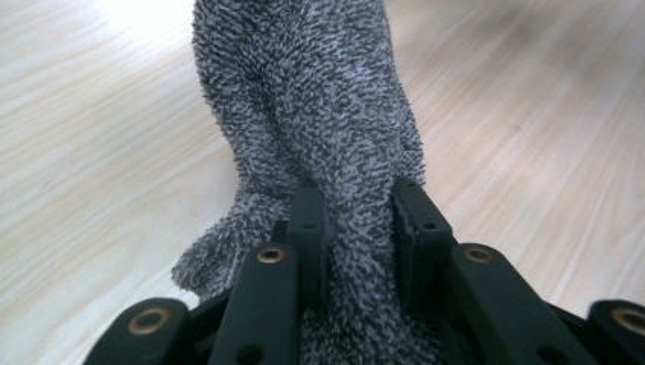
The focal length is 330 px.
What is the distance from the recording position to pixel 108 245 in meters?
0.151

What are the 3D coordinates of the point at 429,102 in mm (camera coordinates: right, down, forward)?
(68, -51, 210)

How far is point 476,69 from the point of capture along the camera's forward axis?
0.228 meters

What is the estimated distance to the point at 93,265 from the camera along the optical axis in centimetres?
14.7

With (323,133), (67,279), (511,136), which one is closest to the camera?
(323,133)

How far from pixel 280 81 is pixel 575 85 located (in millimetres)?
250

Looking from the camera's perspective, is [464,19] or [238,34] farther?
[464,19]

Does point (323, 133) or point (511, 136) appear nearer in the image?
point (323, 133)

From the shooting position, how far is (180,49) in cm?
19.9

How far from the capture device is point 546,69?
0.783 feet

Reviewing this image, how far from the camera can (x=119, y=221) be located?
156 mm

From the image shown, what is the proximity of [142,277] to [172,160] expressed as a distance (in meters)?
0.059

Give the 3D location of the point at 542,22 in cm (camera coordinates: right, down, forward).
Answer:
(17.4, -12.8, 26.0)

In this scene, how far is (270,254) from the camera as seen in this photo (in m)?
0.065

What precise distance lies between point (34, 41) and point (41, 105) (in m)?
0.045

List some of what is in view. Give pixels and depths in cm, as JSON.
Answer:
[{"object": "cloth", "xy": [320, 99], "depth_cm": 7.8}]

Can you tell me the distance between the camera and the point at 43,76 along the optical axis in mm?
179

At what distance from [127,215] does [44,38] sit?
0.122 m
